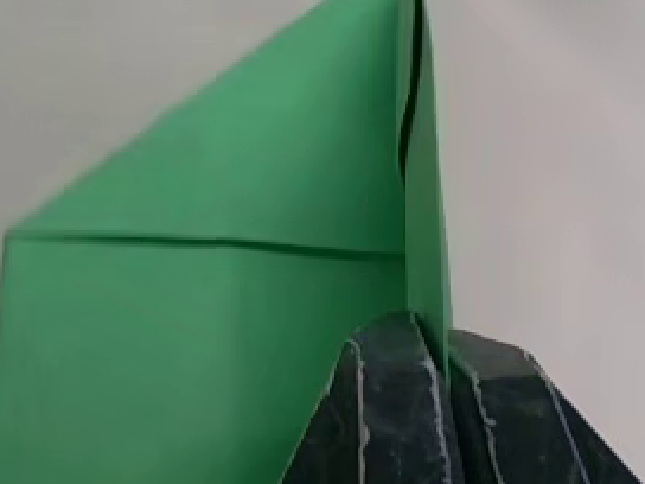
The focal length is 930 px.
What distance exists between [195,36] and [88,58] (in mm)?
18

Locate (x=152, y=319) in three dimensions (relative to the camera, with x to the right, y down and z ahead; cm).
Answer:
(-2.3, 1.0, 12.8)

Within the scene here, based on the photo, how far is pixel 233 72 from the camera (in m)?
0.146

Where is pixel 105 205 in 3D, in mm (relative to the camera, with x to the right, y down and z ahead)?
(-30, -5, 131)

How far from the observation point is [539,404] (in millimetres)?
72

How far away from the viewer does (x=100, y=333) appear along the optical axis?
127 mm

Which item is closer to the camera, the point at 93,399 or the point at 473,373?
the point at 473,373

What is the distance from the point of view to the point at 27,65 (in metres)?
0.130

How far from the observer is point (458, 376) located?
7.7cm

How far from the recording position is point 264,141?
142 millimetres

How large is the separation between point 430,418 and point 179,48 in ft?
0.288

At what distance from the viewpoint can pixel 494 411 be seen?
7.1 centimetres

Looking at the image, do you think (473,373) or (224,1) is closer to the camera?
(473,373)

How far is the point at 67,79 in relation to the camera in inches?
5.18

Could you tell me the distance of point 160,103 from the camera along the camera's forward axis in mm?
137

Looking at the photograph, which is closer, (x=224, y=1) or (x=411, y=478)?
(x=411, y=478)

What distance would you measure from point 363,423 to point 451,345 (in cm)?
1.5

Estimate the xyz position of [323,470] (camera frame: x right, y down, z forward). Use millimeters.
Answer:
(0, 17, 67)

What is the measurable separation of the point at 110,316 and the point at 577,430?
7.5 centimetres

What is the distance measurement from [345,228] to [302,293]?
0.043ft
